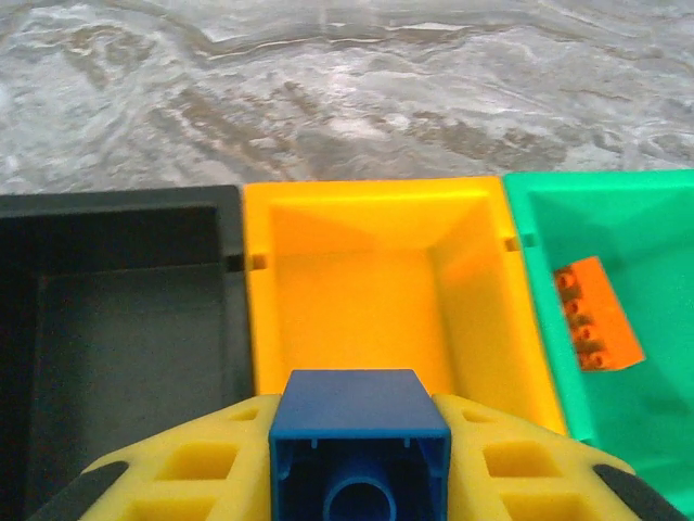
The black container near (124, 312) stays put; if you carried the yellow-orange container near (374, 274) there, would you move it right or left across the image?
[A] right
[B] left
B
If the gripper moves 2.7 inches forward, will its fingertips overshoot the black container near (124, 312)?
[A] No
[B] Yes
A
